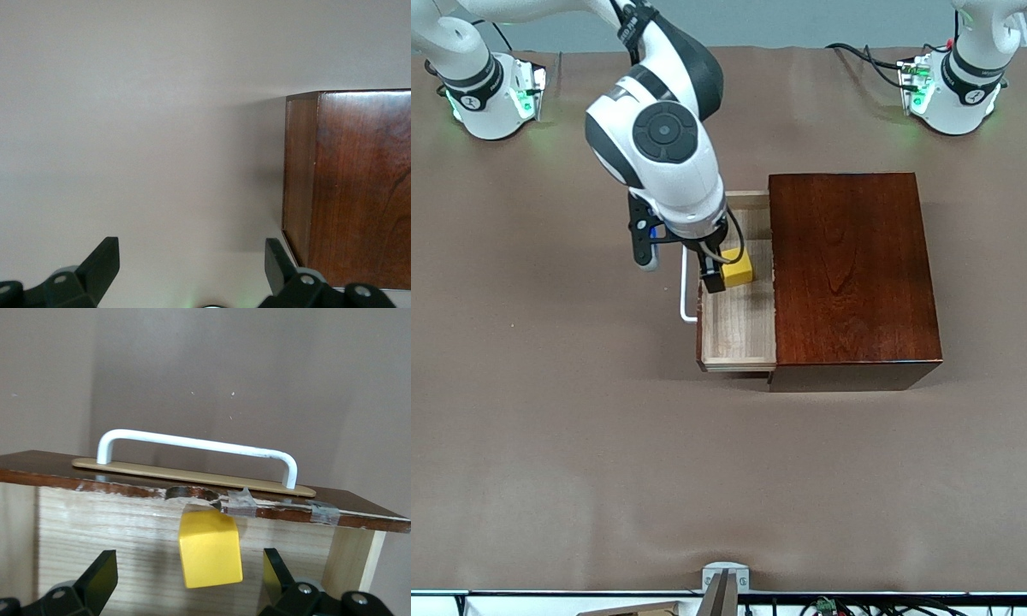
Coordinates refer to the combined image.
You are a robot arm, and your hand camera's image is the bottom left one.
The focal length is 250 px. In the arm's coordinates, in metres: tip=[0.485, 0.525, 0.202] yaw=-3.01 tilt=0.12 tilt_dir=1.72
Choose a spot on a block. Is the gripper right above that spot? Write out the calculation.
Block: pixel (209, 550)
Going straight down, the gripper lands at: (193, 523)
Offset right in the image ~ 0.013 m
Offset up in the image ~ -0.018 m
Image right, in the arm's axes = (cos(yaw), sin(yaw)) = (cos(-3.01), sin(-3.01)) = (-0.991, -0.131)
Image up, in the arm's axes = (-sin(yaw), cos(yaw)) = (0.131, -0.991)
Move = offset right * image right + offset up * image up = 0.013 * (-0.991, -0.131) + (-0.018) * (0.131, -0.991) = (-0.015, 0.016) m
Goal = tip + move = (0.485, 0.525) + (-0.015, 0.016) = (0.470, 0.541) m
Distance to move = sqrt((-0.015)**2 + 0.016**2) = 0.022 m
Lined up (within 0.02 m)? 0.022 >= 0.02, so no
